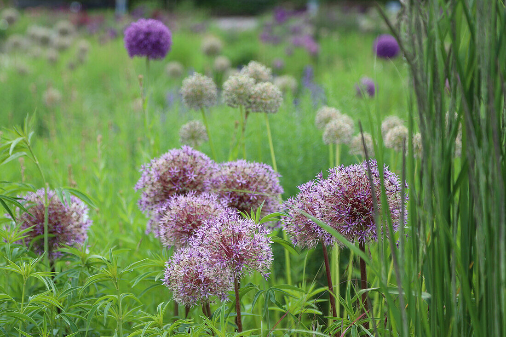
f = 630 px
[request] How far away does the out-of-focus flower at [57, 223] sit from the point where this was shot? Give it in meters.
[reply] The distance between the lens and the out-of-focus flower at [57, 223] is 1.119 meters.
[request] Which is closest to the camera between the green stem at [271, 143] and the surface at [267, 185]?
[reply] Of the green stem at [271, 143] and the surface at [267, 185], the lower depth value goes to the surface at [267, 185].
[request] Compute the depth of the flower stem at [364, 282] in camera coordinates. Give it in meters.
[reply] Along the camera's viewing axis, the flower stem at [364, 282] is 0.903 meters out.
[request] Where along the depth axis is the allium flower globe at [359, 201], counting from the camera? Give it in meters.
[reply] The distance between the lens and the allium flower globe at [359, 201] is 0.903 meters.
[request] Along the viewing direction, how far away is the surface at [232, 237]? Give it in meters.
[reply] The surface at [232, 237] appears at a camera distance of 0.886 meters.
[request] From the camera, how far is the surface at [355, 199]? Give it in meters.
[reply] Seen from the camera, the surface at [355, 199] lies at a depth of 0.902 meters.
